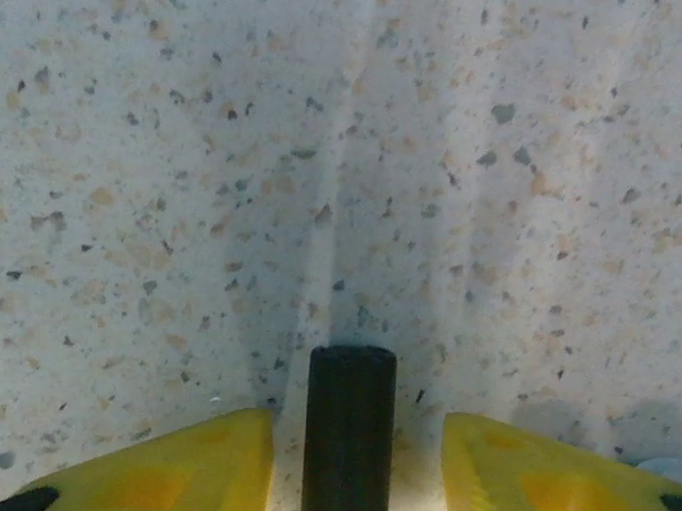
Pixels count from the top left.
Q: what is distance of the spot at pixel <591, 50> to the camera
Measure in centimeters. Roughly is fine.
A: 10 cm or so.
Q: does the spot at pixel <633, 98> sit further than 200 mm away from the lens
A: No.
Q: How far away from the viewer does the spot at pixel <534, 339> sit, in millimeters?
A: Maybe 99 mm.
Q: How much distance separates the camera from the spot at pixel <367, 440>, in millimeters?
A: Looks like 85 mm.
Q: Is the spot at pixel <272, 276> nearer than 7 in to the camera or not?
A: Yes.
